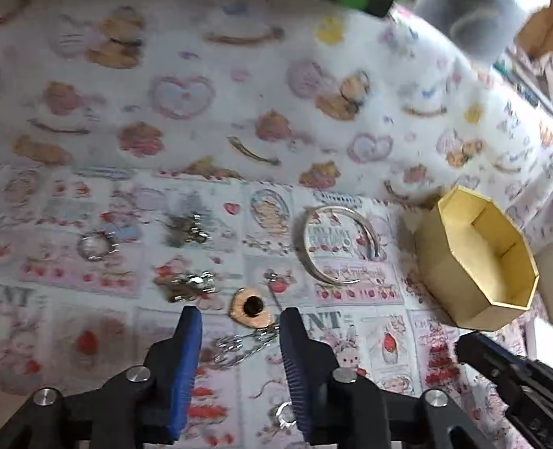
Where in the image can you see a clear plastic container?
(478, 0)

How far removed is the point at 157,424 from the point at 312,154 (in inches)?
7.39

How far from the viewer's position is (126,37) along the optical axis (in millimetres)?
122

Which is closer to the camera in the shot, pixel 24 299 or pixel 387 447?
pixel 387 447

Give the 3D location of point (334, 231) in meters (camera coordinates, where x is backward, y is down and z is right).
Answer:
(-0.220, 0.005, 0.042)

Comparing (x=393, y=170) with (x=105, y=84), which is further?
(x=393, y=170)

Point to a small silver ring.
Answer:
[283, 415]

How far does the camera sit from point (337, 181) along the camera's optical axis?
0.240m

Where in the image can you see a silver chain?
(244, 347)

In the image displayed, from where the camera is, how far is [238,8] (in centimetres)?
12.3

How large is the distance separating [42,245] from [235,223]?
120mm

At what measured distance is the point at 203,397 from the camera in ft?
0.430

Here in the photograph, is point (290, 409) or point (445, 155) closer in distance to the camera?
point (290, 409)

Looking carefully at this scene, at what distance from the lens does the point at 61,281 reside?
134 mm

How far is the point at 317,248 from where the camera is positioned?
207mm

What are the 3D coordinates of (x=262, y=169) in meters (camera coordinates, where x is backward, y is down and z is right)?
(-0.219, -0.039, -0.009)

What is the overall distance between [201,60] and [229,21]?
1.05 inches

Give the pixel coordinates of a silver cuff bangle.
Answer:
[332, 243]

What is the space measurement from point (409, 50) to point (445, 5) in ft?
0.215

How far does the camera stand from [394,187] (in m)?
0.253

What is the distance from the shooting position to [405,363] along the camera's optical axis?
17.6 cm
